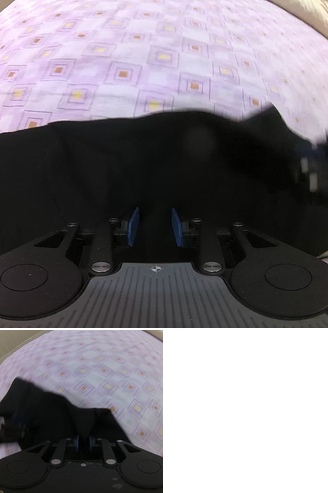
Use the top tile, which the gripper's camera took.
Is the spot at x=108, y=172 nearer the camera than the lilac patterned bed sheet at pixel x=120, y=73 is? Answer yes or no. yes
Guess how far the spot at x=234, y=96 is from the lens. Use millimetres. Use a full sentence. From the lens, the spot at x=234, y=96 is about 181 millimetres away.
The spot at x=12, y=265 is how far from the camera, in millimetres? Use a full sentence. Measured from the camera, the spot at x=12, y=265 is 45 millimetres away.
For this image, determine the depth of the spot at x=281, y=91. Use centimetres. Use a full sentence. Seen from the camera, the spot at x=281, y=91 lies at a depth of 20.5 centimetres.
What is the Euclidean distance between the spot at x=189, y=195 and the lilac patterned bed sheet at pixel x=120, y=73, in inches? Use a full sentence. Between the spot at x=189, y=195 and the lilac patterned bed sheet at pixel x=120, y=73, the distance is 5.4 inches.
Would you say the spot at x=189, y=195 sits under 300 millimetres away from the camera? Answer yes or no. yes
